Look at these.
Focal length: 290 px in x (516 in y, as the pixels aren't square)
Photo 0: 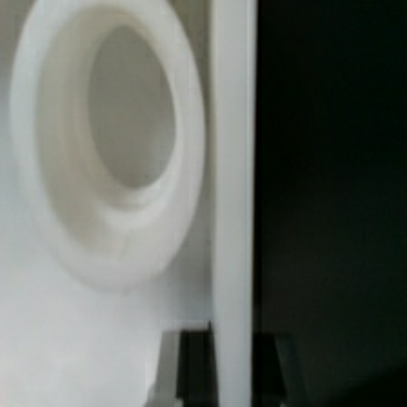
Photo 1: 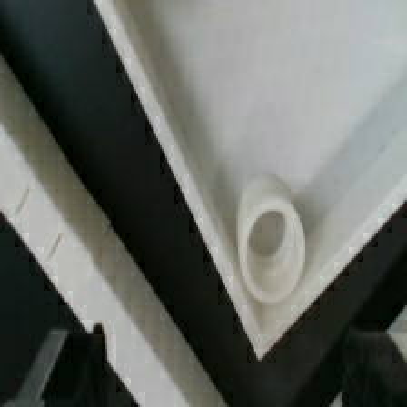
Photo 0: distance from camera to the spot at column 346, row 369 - 115 millimeters
